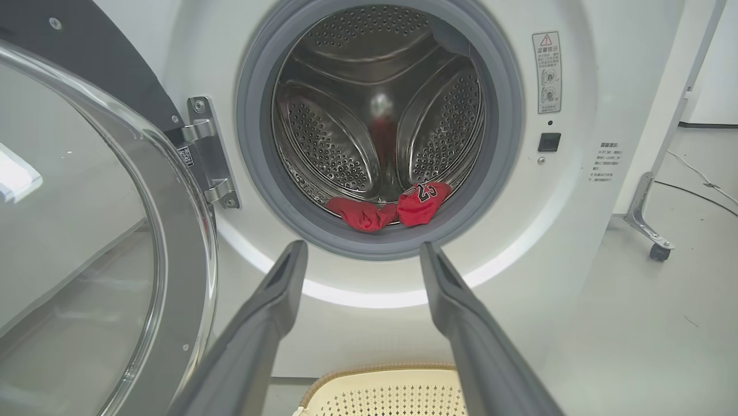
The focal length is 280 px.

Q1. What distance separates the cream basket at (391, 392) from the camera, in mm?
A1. 471 mm

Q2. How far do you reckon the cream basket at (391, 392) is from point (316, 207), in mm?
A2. 335 mm

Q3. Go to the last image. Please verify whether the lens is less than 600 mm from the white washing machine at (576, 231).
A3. yep

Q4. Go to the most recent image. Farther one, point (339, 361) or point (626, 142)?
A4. point (339, 361)

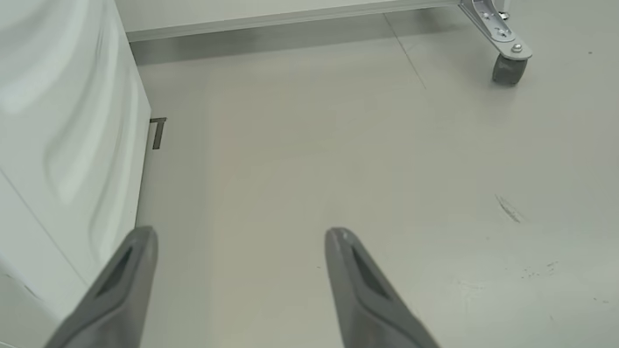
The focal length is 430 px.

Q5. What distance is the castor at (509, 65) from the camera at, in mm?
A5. 724 mm

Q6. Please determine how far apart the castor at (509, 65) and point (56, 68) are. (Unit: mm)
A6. 634 mm

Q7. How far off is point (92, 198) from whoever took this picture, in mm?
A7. 393 mm

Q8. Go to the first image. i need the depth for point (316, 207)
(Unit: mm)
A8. 408 mm

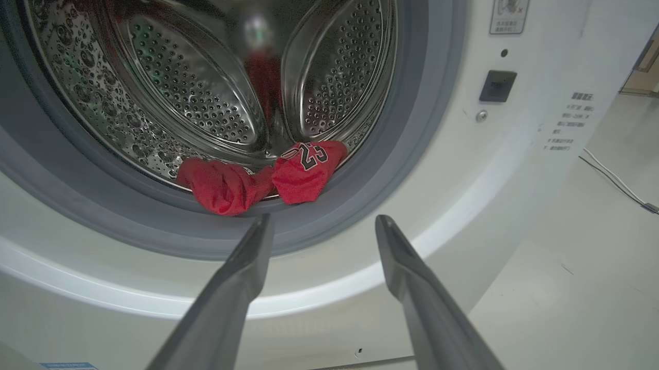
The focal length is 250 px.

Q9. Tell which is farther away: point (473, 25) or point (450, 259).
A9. point (450, 259)

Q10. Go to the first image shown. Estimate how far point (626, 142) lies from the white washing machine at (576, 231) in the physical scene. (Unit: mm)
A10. 115 mm

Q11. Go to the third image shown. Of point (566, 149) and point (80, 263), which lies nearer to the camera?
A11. point (566, 149)

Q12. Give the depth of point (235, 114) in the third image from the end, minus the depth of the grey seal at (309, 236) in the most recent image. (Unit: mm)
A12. 93 mm

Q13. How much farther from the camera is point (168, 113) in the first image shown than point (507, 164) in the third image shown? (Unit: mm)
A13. 77 mm

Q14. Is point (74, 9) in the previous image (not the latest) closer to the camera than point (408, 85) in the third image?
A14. nope

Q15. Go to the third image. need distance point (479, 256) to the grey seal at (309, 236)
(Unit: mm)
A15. 182 mm

